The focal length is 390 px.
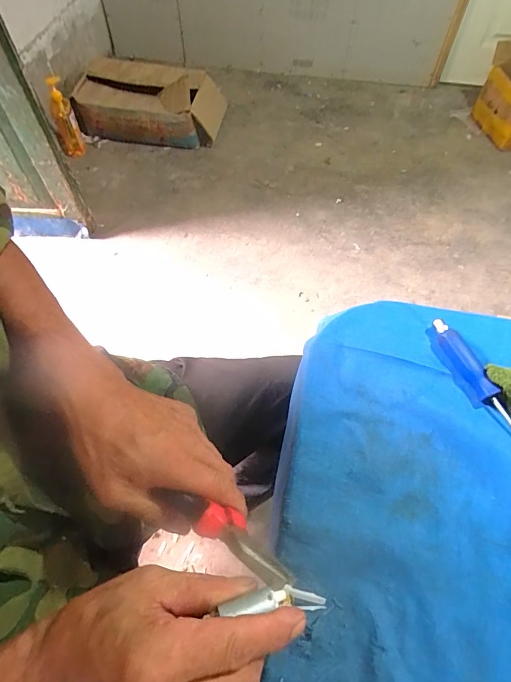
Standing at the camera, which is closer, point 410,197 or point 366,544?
point 366,544

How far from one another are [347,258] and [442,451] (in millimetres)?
1040

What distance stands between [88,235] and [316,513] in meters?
1.27

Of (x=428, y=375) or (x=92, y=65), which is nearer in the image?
(x=428, y=375)

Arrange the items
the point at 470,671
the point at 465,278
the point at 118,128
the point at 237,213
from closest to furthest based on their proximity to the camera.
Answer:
the point at 470,671, the point at 465,278, the point at 237,213, the point at 118,128

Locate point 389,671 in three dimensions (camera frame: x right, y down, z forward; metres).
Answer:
(0.092, 0.228, 0.271)

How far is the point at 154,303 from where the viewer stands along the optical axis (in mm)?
1345

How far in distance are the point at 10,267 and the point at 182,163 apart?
4.588 feet

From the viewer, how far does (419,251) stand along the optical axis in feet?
4.33

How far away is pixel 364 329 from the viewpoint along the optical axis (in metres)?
0.42

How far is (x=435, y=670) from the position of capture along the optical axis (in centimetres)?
27.1

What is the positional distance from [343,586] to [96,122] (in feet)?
6.03

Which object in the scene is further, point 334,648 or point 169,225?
point 169,225

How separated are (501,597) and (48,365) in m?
0.39

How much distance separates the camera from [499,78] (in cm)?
155.6

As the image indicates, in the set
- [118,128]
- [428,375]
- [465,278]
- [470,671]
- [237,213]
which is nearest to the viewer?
[470,671]

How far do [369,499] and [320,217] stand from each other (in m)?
1.25

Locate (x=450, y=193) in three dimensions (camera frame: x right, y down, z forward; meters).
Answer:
(0.750, -0.567, 1.512)

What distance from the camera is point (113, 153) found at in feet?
5.21

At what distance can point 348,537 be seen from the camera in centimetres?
31.3

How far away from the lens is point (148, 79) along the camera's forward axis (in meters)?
1.62

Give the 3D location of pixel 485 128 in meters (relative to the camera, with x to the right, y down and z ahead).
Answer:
(1.008, -0.932, 1.719)

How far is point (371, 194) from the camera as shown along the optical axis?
147.5 cm
